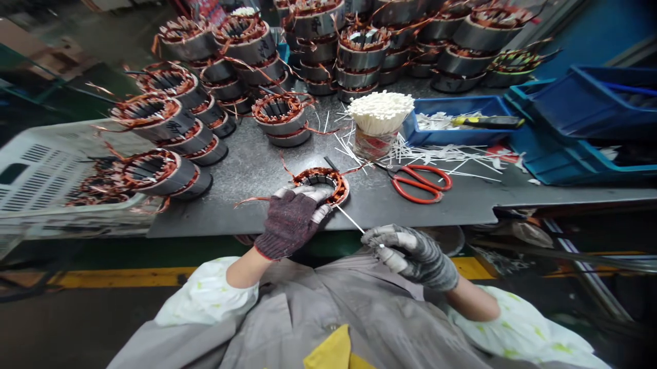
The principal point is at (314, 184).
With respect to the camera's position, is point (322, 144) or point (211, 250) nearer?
point (322, 144)

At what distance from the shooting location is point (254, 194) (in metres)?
0.381

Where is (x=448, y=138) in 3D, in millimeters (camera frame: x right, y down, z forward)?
(303, -138, 369)

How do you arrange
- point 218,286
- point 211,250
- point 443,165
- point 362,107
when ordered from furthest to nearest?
point 211,250 > point 443,165 > point 362,107 > point 218,286

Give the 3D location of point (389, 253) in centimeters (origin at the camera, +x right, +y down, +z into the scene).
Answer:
(9.6, 11.9, 21.0)

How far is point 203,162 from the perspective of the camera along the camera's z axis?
0.414m

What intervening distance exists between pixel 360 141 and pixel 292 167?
0.584 feet

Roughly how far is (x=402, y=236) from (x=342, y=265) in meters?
0.302

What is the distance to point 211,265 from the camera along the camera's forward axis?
283mm

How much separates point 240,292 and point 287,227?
0.496 ft

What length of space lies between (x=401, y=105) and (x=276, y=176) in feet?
1.011

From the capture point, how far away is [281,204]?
25.8cm

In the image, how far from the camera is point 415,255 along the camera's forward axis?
20.2cm

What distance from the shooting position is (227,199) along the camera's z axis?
381mm

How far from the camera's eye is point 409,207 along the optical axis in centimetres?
33.2

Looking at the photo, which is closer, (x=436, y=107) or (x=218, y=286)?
(x=218, y=286)

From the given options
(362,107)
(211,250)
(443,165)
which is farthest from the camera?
(211,250)

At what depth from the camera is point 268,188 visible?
386mm

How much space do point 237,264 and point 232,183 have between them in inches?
9.46

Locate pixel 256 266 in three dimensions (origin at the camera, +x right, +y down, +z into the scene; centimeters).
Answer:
(-8.5, 15.8, 23.7)

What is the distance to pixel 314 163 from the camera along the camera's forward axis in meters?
0.408

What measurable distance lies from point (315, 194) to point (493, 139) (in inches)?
17.77
